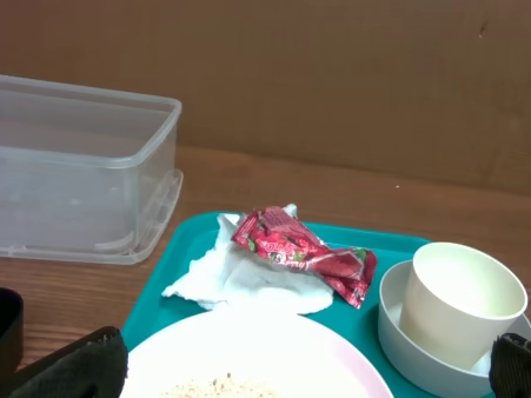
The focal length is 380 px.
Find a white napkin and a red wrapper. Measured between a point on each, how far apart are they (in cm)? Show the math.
White napkin: at (232, 278), depth ≈ 33.4 cm
Red wrapper: at (271, 233), depth ≈ 33.2 cm
Gap in the image plane ≈ 5.2 cm
Depth gap = 33.4 - 33.2 = 0.2 cm
Distance = sqrt(gap in the image plane^2 + depth gap^2) = sqrt(5.2^2 + 0.2^2) = 5.2 cm
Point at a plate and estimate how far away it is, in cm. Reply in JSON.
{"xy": [277, 347], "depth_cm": 28.4}
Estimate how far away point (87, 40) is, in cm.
52.3
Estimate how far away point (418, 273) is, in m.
0.27
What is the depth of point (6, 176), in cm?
29.9
